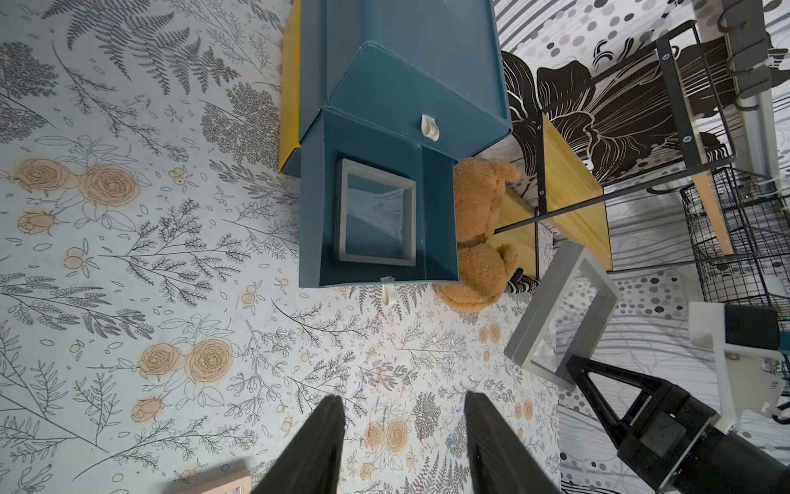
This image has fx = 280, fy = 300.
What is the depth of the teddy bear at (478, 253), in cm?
42.1
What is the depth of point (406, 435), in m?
0.405
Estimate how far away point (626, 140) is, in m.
0.586
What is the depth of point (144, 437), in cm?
24.3
